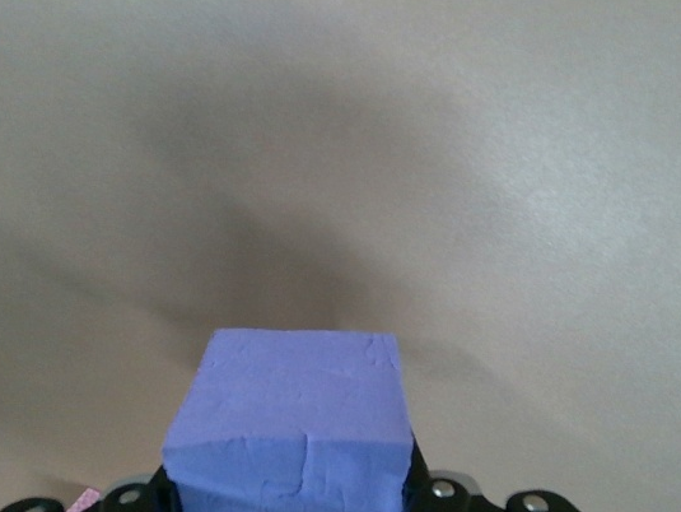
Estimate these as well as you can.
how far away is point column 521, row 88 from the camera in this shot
approximately 19.2 cm

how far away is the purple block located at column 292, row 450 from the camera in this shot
approximately 11.4 cm

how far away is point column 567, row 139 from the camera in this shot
approximately 19.4 cm

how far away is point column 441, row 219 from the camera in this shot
approximately 20.8 cm

